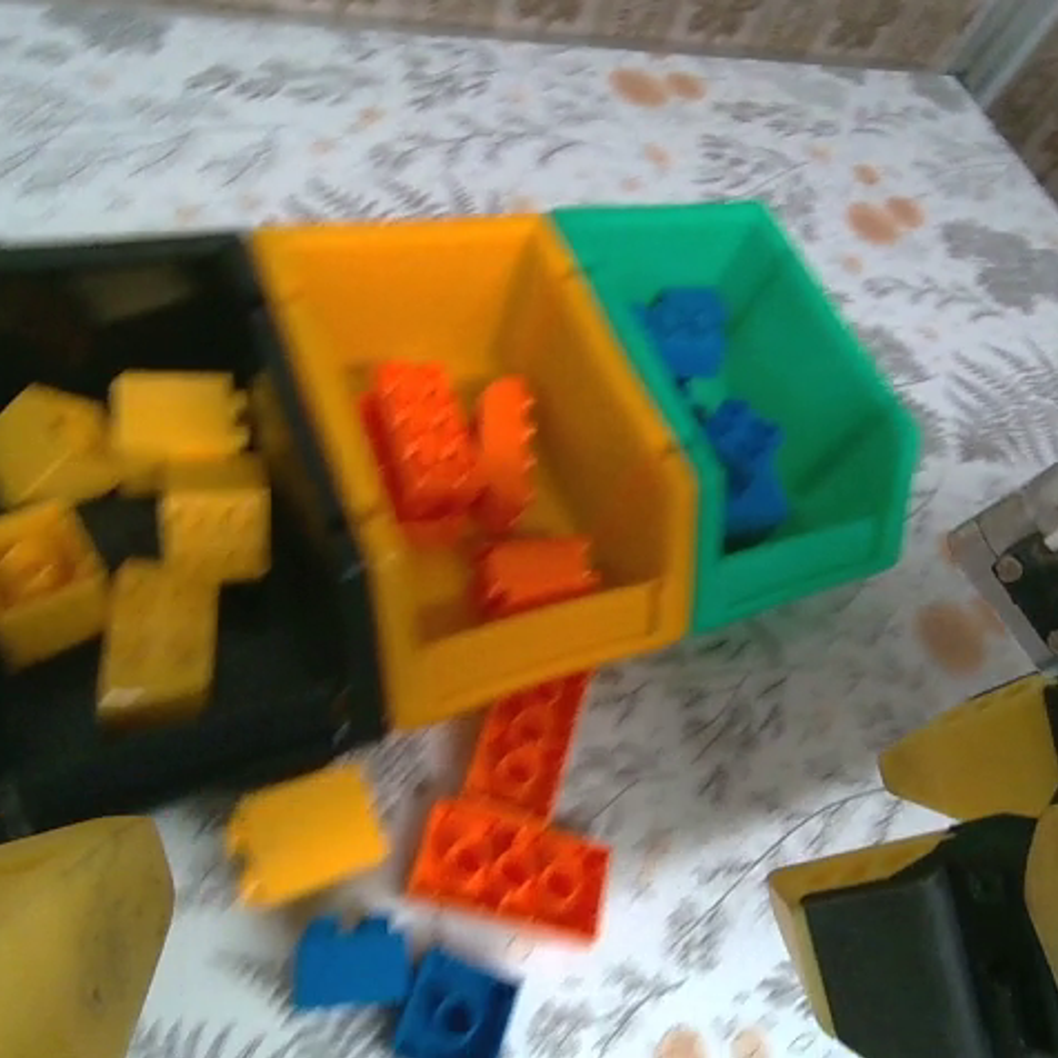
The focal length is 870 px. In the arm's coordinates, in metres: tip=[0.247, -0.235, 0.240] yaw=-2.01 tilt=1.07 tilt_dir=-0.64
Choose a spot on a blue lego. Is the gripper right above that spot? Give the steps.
Blue lego: at (358, 965)
Spot straight below the gripper: (370, 1002)
Offset right in the image ≈ -0.004 m
Offset up in the image ≈ 0.009 m
Image right, in the arm's axes = (cos(yaw), sin(yaw)) = (cos(-2.01), sin(-2.01)) = (-0.425, -0.905)
Image up, in the arm's axes = (-sin(yaw), cos(yaw)) = (0.905, -0.425)
Move = offset right × image right + offset up × image up = -0.004 × (-0.425, -0.905) + 0.009 × (0.905, -0.425) = (0.010, 0.000) m
New position = tip + move = (0.247, -0.235) + (0.010, 0.000) = (0.257, -0.235) m
Distance to move = √(0.010² + 0.000²) = 0.010 m
Lined up (within 0.02 m)? 0.010 < 0.02, so yes
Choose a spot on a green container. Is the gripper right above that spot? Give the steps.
Green container: at (799, 365)
Spot straight below the gripper: (370, 1002)
Offset right in the image ≈ 0.164 m
Offset up in the image ≈ 0.268 m
Image right, in the arm's axes = (cos(yaw), sin(yaw)) = (cos(-2.01), sin(-2.01)) = (-0.425, -0.905)
Image up, in the arm's axes = (-sin(yaw), cos(yaw)) = (0.905, -0.425)
Move = offset right × image right + offset up × image up = 0.164 × (-0.425, -0.905) + 0.268 × (0.905, -0.425) = (0.173, -0.262) m
New position = tip + move = (0.247, -0.235) + (0.173, -0.262) = (0.420, -0.497) m
Distance to move = √(0.173² + (-0.262)²) = 0.314 m
Lined up (within 0.02 m)? 0.314 ≥ 0.02, so no
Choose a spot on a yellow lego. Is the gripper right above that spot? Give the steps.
Yellow lego: at (303, 834)
Spot straight below the gripper: (370, 1002)
Offset right in the image ≈ -0.025 m
Offset up in the image ≈ 0.044 m
Image right, in the arm's axes = (cos(yaw), sin(yaw)) = (cos(-2.01), sin(-2.01)) = (-0.425, -0.905)
Image up, in the arm's axes = (-sin(yaw), cos(yaw)) = (0.905, -0.425)
Move = offset right × image right + offset up × image up = -0.025 × (-0.425, -0.905) + 0.044 × (0.905, -0.425) = (0.050, 0.004) m
New position = tip + move = (0.247, -0.235) + (0.050, 0.004) = (0.297, -0.231) m
Distance to move = √(0.050² + 0.004²) = 0.050 m
Lined up (within 0.02 m)? 0.050 ≥ 0.02, so no
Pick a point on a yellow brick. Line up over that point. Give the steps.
Yellow brick: at (161, 634)
Spot straight below the gripper: (370, 1002)
Offset right in the image ≈ -0.080 m
Offset up in the image ≈ 0.106 m
Image right, in the arm's axes = (cos(yaw), sin(yaw)) = (cos(-2.01), sin(-2.01)) = (-0.425, -0.905)
Image up, in the arm's axes = (-sin(yaw), cos(yaw)) = (0.905, -0.425)
Move = offset right × image right + offset up × image up = -0.080 × (-0.425, -0.905) + 0.106 × (0.905, -0.425) = (0.130, 0.027) m
New position = tip + move = (0.247, -0.235) + (0.130, 0.027) = (0.377, -0.208) m
Distance to move = √(0.130² + 0.027²) = 0.133 m
Lined up before the move (within 0.02 m)? 0.133 ≥ 0.02, so no
